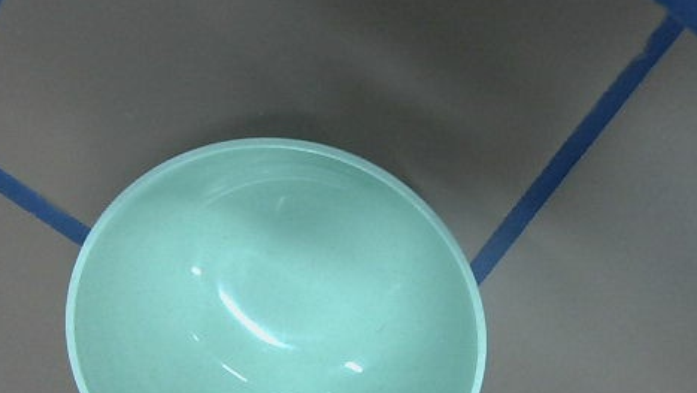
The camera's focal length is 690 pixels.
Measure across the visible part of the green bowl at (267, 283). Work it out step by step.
Real size ≈ 14.4 cm
Opposite edges: (73, 272), (480, 385)
Size in pixels = √((480 - 73)² + (385 - 272)²) = 422 px
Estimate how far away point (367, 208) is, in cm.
28.4
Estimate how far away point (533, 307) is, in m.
0.312
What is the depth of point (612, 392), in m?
0.320
